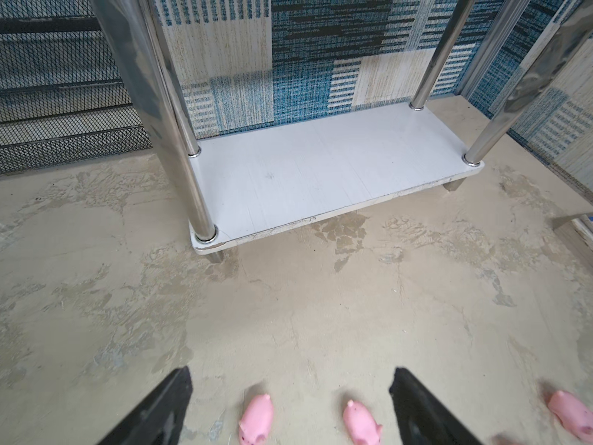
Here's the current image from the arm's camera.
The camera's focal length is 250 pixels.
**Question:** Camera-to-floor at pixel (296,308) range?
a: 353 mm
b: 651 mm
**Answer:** a

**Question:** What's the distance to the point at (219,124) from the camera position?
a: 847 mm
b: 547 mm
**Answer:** b

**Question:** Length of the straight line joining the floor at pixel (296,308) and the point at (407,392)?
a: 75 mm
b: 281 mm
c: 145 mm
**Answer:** b

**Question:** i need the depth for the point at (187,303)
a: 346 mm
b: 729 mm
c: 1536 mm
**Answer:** a

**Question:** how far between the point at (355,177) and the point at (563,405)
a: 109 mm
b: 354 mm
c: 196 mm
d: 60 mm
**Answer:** b

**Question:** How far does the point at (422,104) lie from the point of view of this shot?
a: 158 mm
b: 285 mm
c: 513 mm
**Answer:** c

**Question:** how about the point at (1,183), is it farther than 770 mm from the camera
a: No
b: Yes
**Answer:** a

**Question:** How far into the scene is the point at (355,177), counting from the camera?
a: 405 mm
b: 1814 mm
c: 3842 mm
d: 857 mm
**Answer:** a

